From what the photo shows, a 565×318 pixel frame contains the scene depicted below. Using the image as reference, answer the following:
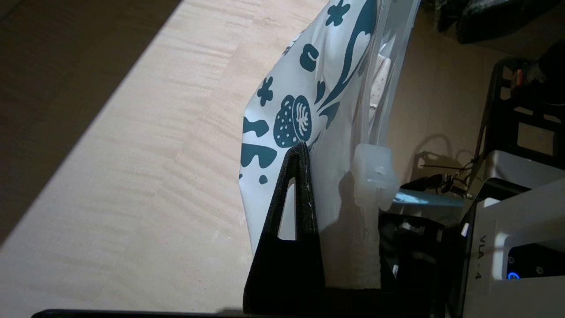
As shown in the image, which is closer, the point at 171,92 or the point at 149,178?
the point at 149,178

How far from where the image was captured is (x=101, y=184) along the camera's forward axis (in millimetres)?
224

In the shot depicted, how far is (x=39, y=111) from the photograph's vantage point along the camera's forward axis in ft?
0.81

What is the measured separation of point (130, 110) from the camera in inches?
9.93

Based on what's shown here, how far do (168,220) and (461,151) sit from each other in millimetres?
1173

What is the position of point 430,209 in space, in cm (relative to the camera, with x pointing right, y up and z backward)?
(40.1, -12.4, -77.7)

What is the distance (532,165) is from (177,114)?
1.716 feet

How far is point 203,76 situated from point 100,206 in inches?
5.55

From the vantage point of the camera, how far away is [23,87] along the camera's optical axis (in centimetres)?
25.6

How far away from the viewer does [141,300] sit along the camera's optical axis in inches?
7.66

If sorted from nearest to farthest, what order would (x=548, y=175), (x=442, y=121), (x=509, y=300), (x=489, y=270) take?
(x=509, y=300) < (x=489, y=270) < (x=548, y=175) < (x=442, y=121)

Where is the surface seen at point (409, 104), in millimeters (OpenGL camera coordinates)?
(514, 241, -1156)

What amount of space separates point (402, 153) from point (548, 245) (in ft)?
2.23

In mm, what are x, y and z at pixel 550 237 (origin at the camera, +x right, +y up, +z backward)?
(309, -85, -330)

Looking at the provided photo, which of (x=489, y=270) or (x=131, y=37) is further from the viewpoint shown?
(x=489, y=270)

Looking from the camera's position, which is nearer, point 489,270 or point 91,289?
point 91,289

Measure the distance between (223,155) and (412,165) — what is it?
0.97m

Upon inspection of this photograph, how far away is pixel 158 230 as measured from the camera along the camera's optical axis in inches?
8.40

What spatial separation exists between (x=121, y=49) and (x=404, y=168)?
3.237ft

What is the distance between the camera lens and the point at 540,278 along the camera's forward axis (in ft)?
0.95

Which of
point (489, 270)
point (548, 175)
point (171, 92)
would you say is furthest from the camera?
point (548, 175)

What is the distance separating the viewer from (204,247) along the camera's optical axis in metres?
0.21

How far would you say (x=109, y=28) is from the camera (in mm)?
289
